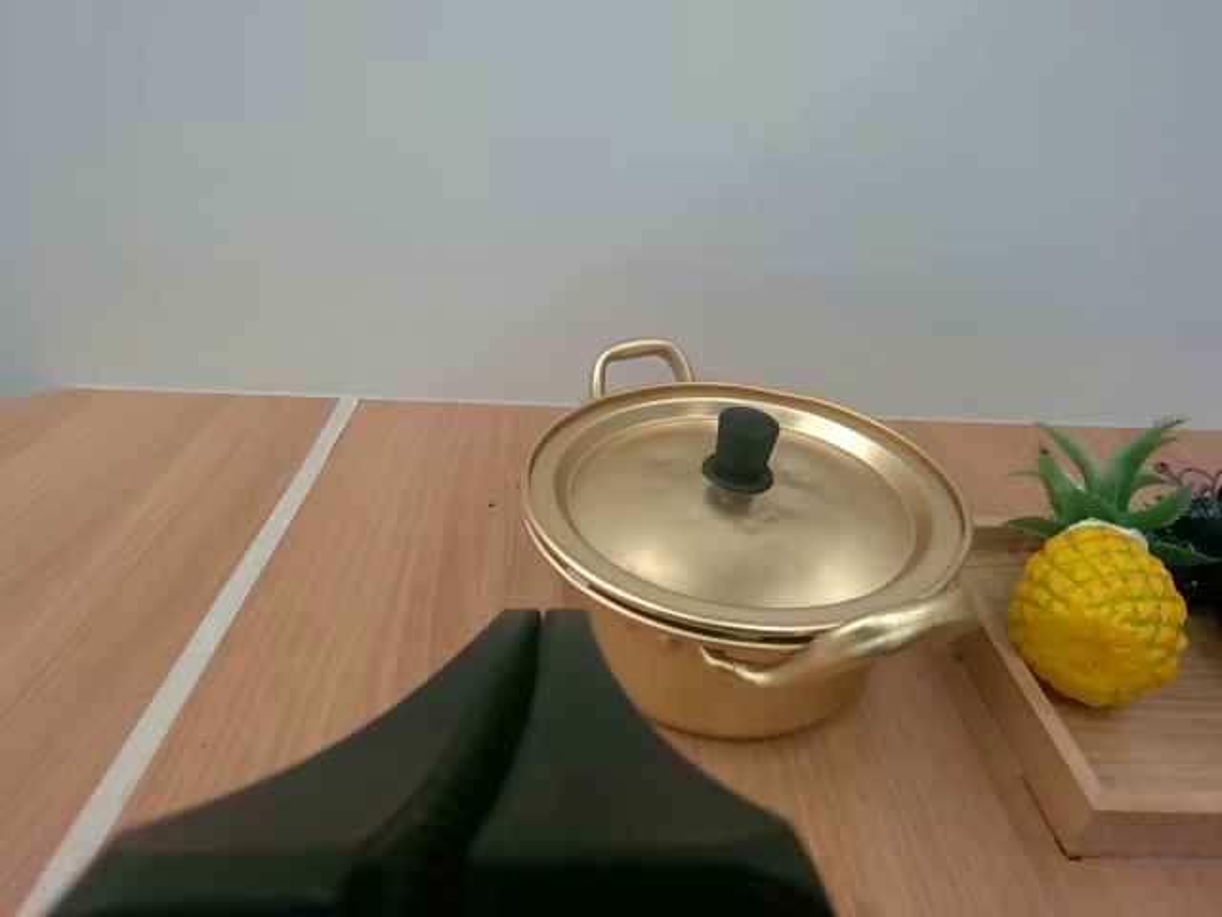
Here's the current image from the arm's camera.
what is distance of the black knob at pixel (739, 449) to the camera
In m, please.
0.273 metres

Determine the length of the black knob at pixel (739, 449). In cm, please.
3.4 centimetres

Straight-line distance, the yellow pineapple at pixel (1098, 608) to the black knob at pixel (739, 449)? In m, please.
0.137 metres

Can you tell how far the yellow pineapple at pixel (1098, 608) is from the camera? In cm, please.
25.8 centimetres

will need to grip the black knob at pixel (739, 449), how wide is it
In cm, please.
2.0 centimetres

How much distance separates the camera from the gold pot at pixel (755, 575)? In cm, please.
24.5 centimetres

